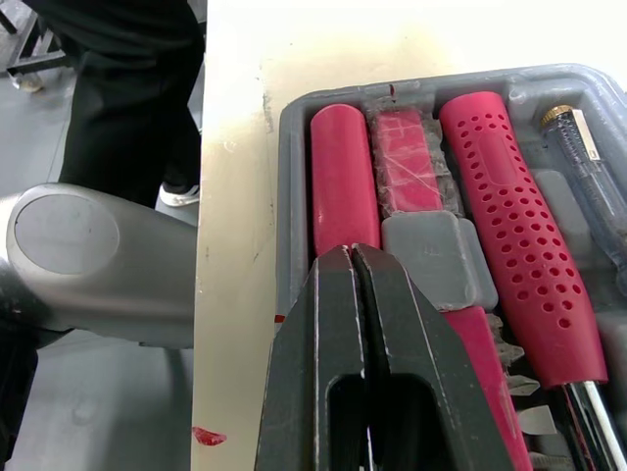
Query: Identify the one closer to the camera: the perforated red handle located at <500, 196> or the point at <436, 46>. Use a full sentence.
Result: Weighing the perforated red handle located at <500, 196> against the point at <436, 46> for camera distance, the nearer is the perforated red handle located at <500, 196>.
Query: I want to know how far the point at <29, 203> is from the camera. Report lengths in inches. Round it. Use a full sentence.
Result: The camera sees the point at <29, 203> at a depth of 9 inches.
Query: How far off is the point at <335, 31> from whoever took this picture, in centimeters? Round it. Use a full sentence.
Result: Seen from the camera, the point at <335, 31> lies at a depth of 19 centimeters.
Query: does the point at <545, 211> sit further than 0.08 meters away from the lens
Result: Yes.
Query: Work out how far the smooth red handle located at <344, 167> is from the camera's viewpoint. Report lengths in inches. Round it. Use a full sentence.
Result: From the lens, the smooth red handle located at <344, 167> is about 5 inches away.
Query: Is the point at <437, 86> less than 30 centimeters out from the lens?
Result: Yes.
